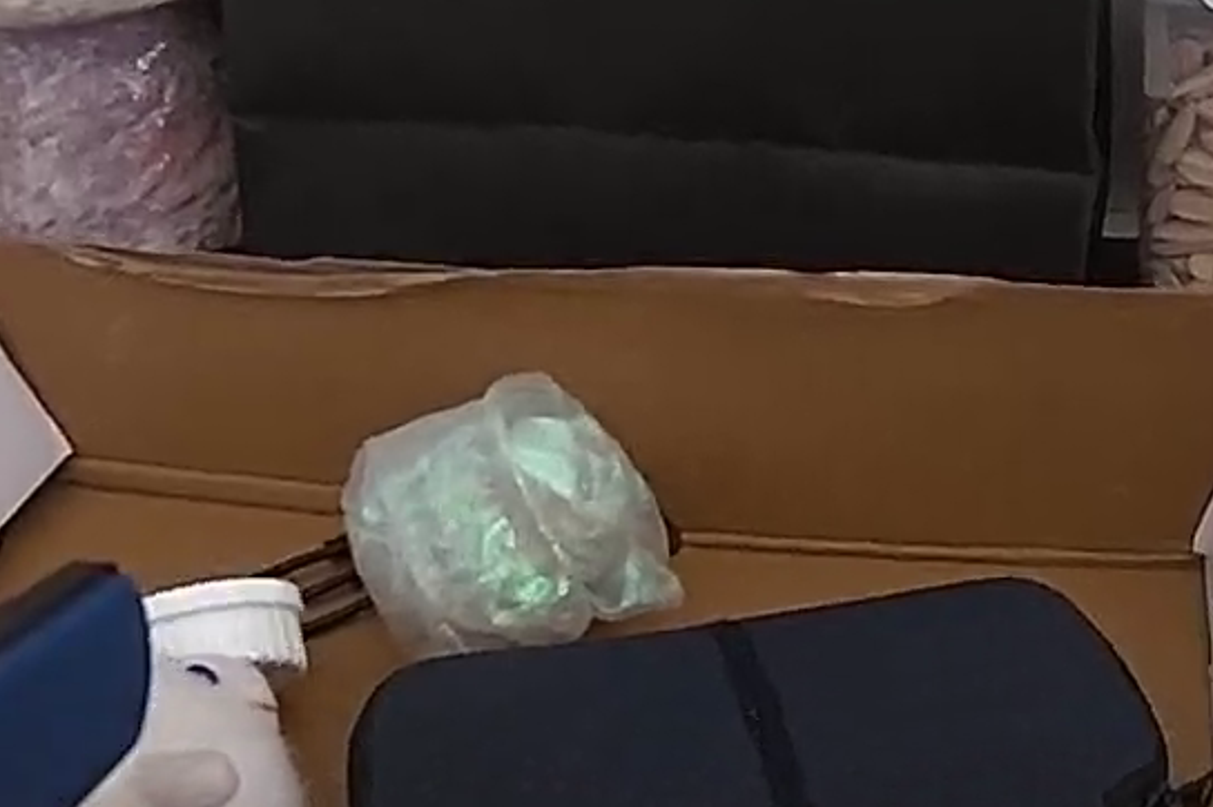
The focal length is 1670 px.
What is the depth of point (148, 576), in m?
0.376
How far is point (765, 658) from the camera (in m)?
0.294
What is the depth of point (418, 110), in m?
0.477
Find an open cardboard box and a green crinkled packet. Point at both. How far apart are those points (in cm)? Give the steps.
Open cardboard box: at (692, 360), depth ≈ 36.5 cm
Green crinkled packet: at (500, 516), depth ≈ 31.3 cm
Difference in the image plane ≈ 4.4 cm
Depth difference = 36.5 - 31.3 = 5.2 cm
Distance = sqrt(difference in the image plane^2 + depth difference^2) = sqrt(4.4^2 + 5.2^2) = 6.8 cm
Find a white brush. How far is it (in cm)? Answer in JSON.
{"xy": [235, 616], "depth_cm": 32.7}
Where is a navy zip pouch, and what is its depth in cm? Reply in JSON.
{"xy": [759, 752], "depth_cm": 27.2}
